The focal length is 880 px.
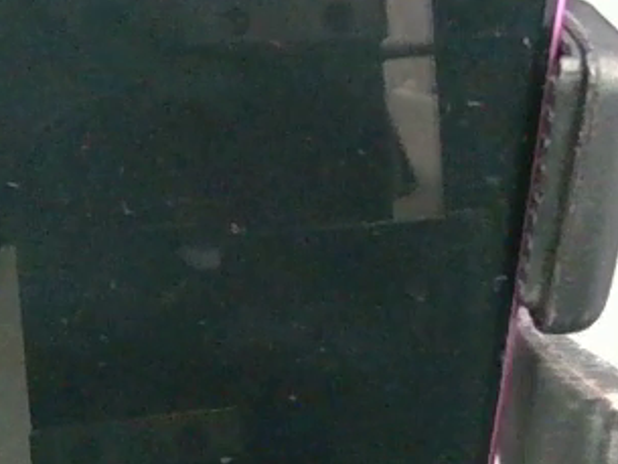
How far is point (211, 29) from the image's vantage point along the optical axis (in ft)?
0.282

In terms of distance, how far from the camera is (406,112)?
9.2cm

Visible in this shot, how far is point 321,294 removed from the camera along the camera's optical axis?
0.103 m

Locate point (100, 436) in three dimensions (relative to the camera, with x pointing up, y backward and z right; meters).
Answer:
(-0.026, -0.110, -0.026)

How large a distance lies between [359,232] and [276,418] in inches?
1.12

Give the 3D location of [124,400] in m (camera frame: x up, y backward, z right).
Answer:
(-0.021, -0.108, -0.023)

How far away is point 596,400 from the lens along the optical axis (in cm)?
10.1

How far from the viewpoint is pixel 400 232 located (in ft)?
0.326

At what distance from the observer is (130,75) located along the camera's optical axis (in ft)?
0.286

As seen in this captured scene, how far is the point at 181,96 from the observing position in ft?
0.291

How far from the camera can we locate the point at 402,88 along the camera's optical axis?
0.091m

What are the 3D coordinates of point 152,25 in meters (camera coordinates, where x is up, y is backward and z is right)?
(0.020, -0.085, -0.015)

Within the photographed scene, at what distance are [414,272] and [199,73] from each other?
35mm

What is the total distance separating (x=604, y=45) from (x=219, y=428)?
0.065 meters

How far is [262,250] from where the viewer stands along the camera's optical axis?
3.87 inches

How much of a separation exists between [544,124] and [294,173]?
29 mm

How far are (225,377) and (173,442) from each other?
0.039 feet
